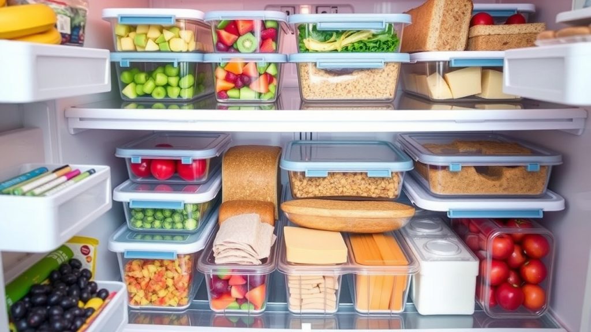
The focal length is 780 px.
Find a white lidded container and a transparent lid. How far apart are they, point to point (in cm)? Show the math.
White lidded container: pixel (441, 269), depth ~ 93.1 cm
Transparent lid: pixel (475, 149), depth ~ 98.3 cm
Difference across the image ~ 15.4 cm
Depth difference = 98.3 - 93.1 = 5.2 cm
Straight-line distance = sqrt(difference across the image**2 + depth difference**2) = sqrt(15.4**2 + 5.2**2) = 16.3 cm
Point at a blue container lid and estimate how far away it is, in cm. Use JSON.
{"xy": [344, 157], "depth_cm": 100.4}
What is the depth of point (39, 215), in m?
0.668
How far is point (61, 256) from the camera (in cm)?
83.2
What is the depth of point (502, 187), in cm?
93.7
